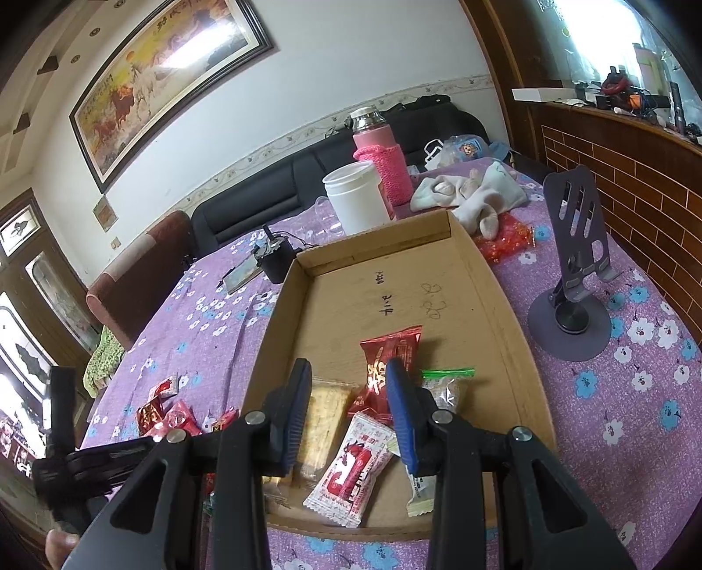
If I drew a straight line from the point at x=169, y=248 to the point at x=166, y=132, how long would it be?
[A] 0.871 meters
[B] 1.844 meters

[A] 0.871 meters

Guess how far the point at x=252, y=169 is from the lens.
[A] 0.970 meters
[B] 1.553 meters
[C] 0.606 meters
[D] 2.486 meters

[B] 1.553 meters

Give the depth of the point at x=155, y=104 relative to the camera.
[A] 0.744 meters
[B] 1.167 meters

[B] 1.167 meters

